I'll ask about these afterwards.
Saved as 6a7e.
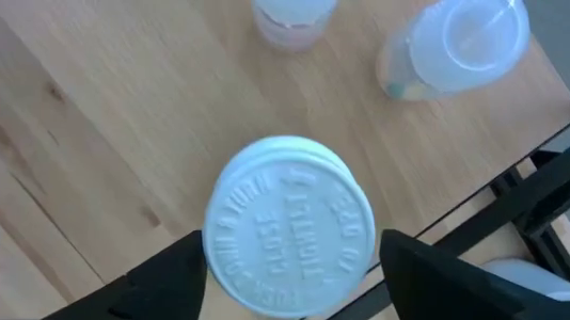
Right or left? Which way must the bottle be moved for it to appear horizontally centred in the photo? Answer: left
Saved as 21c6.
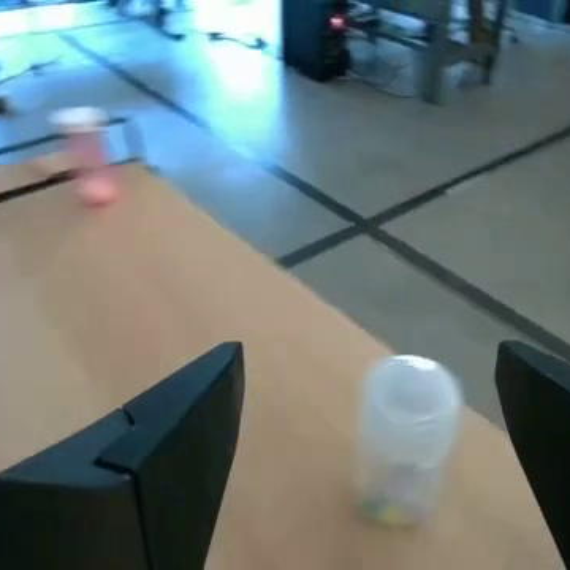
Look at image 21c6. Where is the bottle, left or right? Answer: right
